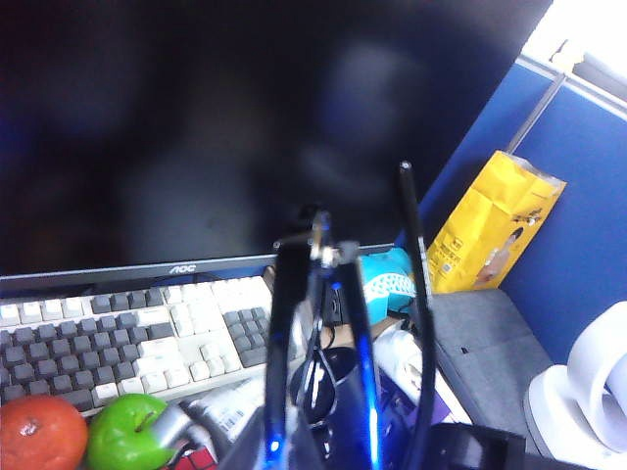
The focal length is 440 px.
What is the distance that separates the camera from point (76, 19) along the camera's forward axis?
9.30 inches

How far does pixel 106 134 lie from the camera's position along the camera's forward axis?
11.37 inches

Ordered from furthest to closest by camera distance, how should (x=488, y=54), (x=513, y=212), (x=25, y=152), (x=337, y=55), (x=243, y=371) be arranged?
(x=513, y=212) → (x=243, y=371) → (x=488, y=54) → (x=337, y=55) → (x=25, y=152)

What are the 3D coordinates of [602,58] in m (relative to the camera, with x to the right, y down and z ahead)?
(0.696, -0.442, 1.104)

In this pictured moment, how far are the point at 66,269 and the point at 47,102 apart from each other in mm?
144

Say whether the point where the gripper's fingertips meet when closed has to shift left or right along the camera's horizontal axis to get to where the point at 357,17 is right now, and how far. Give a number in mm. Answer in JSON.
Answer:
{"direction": "right", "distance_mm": 35}

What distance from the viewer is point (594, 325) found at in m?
0.564

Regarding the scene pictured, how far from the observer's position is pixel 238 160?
0.360m

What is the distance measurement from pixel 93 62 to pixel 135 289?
0.333 metres

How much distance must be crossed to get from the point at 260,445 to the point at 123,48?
249 mm

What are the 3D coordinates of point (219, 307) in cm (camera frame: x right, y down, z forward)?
(-13.1, 9.2, 57.0)

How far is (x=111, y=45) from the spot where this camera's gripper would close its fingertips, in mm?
243

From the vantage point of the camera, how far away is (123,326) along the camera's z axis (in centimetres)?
49.0

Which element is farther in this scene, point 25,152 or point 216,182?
point 216,182

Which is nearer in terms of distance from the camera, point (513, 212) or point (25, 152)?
point (25, 152)

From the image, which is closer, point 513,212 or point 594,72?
point 513,212

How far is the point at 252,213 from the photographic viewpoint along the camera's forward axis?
1.361ft

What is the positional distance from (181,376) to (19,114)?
321 millimetres

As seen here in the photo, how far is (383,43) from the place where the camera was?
0.354 metres

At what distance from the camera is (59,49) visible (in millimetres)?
242

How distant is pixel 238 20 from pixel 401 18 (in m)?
0.135

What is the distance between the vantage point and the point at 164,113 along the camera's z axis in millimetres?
299

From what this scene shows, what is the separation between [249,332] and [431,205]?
0.445 m

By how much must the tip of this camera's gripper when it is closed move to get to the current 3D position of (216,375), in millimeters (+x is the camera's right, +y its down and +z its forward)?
(-111, 121, 414)

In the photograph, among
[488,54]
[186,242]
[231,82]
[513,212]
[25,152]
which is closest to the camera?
[25,152]

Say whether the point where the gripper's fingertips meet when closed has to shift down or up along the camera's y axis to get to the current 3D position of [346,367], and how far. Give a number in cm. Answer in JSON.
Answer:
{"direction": "down", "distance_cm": 5.1}

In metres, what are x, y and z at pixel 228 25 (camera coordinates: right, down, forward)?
(-0.058, -0.132, 0.280)
